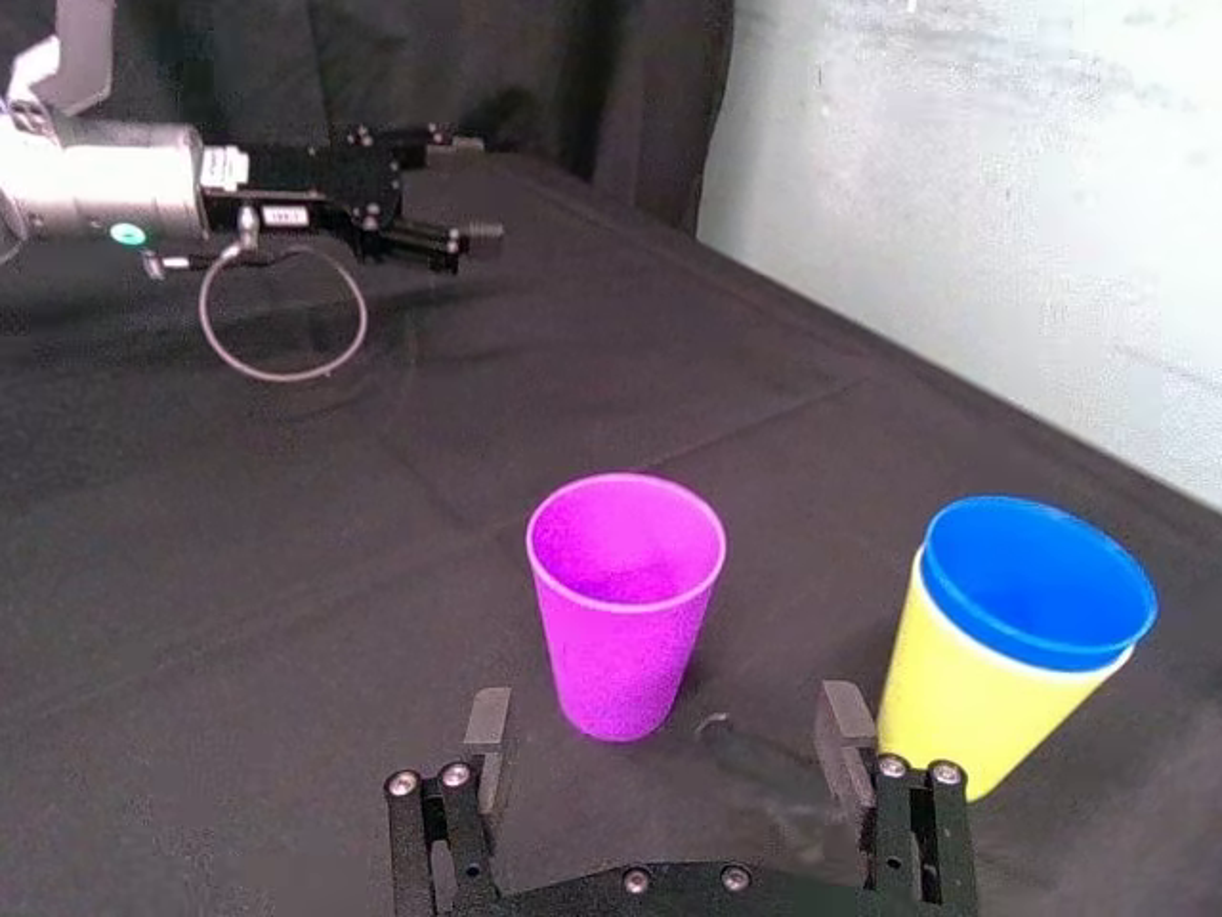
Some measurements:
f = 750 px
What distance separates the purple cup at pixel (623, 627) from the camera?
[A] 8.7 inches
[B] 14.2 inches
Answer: A
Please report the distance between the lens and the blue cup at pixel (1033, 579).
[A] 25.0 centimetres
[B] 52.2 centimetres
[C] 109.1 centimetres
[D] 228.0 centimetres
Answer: A
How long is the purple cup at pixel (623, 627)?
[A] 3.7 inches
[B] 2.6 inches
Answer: A
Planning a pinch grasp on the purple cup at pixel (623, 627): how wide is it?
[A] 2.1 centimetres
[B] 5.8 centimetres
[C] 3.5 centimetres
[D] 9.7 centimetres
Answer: B
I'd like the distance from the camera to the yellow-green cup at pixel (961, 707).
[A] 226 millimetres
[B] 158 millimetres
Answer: A
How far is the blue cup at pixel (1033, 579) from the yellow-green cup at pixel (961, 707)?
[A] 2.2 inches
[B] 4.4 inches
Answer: A
